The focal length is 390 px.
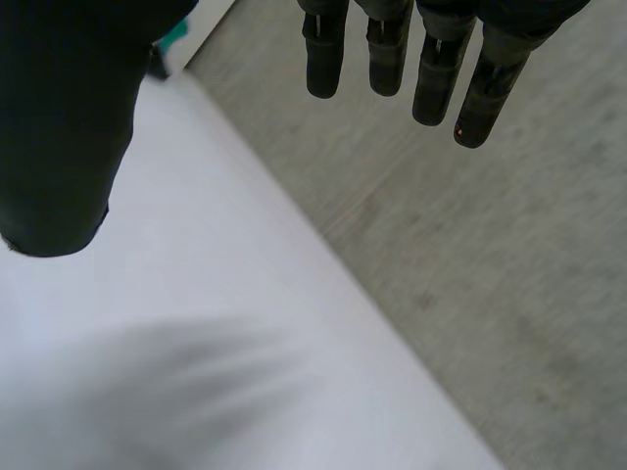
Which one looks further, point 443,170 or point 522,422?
point 443,170

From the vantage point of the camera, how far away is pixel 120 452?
0.176 m

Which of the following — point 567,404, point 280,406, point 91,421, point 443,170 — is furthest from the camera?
point 443,170

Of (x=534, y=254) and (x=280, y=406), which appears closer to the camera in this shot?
(x=280, y=406)

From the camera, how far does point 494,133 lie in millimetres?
607

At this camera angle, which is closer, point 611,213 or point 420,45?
point 611,213

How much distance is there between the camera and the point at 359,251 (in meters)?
0.689

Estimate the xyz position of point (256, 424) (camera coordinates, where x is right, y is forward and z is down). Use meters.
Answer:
(-0.035, 0.251, 0.126)

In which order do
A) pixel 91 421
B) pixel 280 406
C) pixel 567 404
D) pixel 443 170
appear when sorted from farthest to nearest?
pixel 443 170
pixel 567 404
pixel 280 406
pixel 91 421

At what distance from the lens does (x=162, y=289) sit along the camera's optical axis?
0.925 feet

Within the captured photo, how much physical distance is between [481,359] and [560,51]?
0.481m

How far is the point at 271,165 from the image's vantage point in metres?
0.799

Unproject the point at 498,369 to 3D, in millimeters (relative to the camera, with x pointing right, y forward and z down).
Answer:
(277, 565, 203)

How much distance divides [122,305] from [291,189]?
550 mm

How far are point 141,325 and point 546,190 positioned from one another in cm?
57.0

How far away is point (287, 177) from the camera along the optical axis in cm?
77.9

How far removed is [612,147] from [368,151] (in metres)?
0.360

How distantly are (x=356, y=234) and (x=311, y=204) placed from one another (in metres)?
0.112

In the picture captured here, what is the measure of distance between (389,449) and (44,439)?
11.15 inches

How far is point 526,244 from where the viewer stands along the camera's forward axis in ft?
1.864

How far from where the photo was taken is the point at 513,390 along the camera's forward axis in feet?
1.811

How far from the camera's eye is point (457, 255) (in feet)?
2.007

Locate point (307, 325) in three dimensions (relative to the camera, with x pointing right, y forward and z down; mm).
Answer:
(-3, 410, 100)
